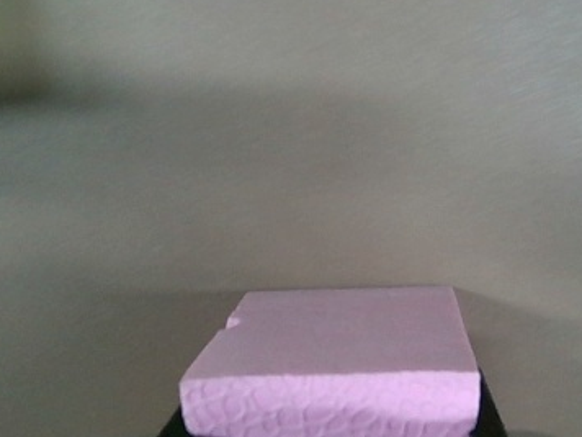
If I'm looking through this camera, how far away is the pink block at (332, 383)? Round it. Roughly 12 centimetres from the viewpoint.
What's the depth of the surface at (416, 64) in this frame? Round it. It's 17 centimetres away.
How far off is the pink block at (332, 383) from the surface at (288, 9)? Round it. Around 10 centimetres.
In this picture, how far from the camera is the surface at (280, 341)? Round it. About 14 centimetres.
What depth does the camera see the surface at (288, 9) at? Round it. Roughly 17 centimetres.
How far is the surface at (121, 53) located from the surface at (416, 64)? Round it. I get 8 centimetres.
